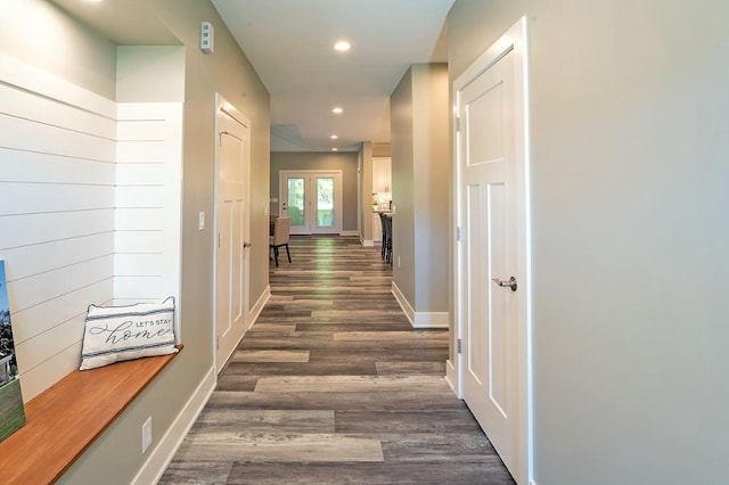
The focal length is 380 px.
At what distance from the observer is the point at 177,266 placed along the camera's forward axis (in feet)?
6.48

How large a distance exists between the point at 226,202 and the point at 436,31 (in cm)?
209

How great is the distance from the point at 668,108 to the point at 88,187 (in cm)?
215

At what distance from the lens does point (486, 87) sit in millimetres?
1892

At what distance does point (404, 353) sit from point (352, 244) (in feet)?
24.7

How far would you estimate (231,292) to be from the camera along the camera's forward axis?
3037 millimetres

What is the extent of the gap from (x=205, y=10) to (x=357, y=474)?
2.69 meters

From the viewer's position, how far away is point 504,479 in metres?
1.70

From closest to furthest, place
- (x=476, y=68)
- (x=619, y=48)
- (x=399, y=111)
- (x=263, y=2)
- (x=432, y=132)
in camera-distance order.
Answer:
(x=619, y=48)
(x=476, y=68)
(x=263, y=2)
(x=432, y=132)
(x=399, y=111)

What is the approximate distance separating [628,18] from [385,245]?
7.26 meters

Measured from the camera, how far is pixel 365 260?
794 cm

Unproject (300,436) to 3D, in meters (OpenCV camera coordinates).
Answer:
(-0.34, 1.02, 2.01)

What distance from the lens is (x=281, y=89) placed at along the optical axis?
14.9 feet

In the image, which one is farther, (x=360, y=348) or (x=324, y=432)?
(x=360, y=348)

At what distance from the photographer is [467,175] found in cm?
220

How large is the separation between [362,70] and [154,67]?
7.80 feet

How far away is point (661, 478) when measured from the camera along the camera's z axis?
905 mm

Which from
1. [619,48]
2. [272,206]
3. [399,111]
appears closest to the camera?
[619,48]

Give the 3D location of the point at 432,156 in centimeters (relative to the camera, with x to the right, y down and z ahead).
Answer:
(67, -85, 381)

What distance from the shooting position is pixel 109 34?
1829 mm

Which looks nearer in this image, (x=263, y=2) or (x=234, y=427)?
(x=234, y=427)

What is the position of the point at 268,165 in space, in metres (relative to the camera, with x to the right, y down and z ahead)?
(-1.17, -0.94, 4.66)

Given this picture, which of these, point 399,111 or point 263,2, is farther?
point 399,111
